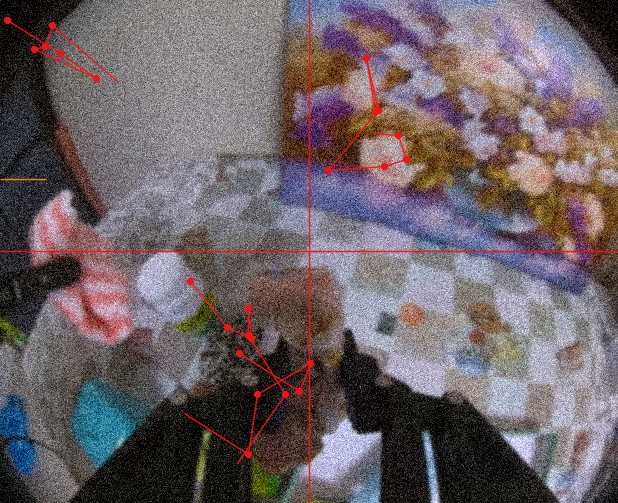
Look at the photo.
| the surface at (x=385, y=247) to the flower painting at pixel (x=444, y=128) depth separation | 89 millimeters. |
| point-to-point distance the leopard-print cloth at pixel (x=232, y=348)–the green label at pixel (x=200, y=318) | 44 millimeters. |
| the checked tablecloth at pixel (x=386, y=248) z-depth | 302 millimeters. |
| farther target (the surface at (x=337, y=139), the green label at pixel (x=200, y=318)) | The surface at (x=337, y=139). |
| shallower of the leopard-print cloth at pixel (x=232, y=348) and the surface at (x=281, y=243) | The leopard-print cloth at pixel (x=232, y=348). |
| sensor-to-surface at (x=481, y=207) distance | 248 millimeters. |
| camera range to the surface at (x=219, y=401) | 62 millimeters. |
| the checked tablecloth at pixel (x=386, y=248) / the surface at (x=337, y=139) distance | 159 millimeters. |
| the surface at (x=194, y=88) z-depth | 348 millimeters. |
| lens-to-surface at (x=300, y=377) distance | 93 millimeters. |
